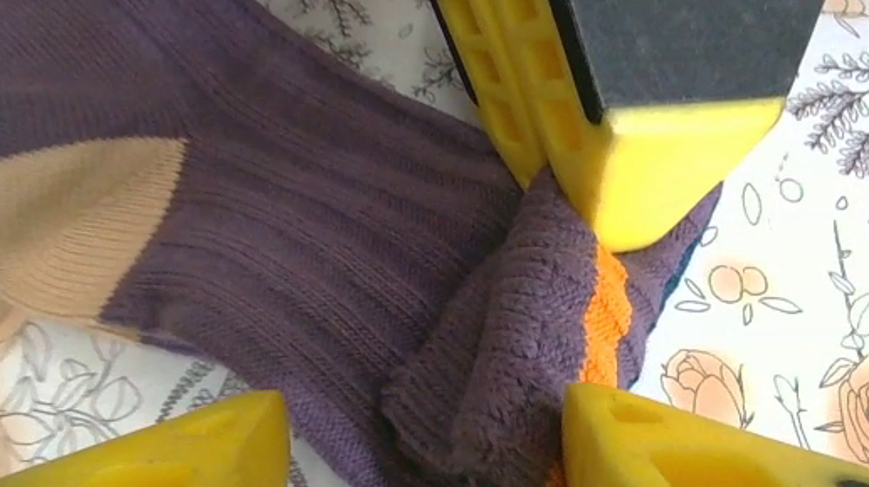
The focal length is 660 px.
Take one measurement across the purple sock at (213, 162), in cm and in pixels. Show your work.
True size ≈ 8.4 cm
Edges: (118, 326), (291, 30)
Size in pixels = √((291 - 118)² + (326 - 30)²) = 343 px
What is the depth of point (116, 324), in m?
0.136
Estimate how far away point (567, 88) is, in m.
0.107
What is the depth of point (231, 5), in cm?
17.6
